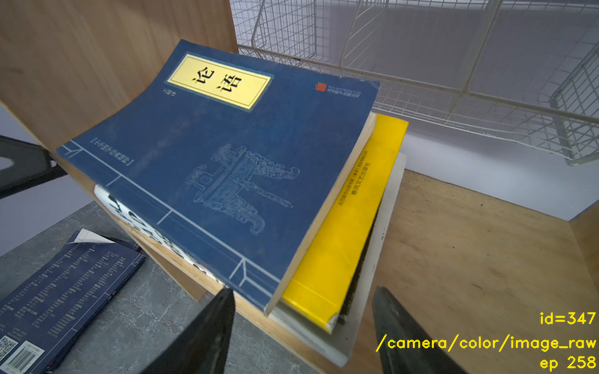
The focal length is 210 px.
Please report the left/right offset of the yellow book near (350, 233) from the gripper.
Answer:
About 2.7 cm right, I think.
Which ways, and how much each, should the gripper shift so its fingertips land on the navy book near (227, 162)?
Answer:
The move is 4.6 cm left, 3.7 cm up and 6.3 cm forward.
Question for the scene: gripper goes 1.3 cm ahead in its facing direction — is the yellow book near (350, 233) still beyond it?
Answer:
yes
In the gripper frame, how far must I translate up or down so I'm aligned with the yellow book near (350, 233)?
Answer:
Looks like 1.4 cm up.
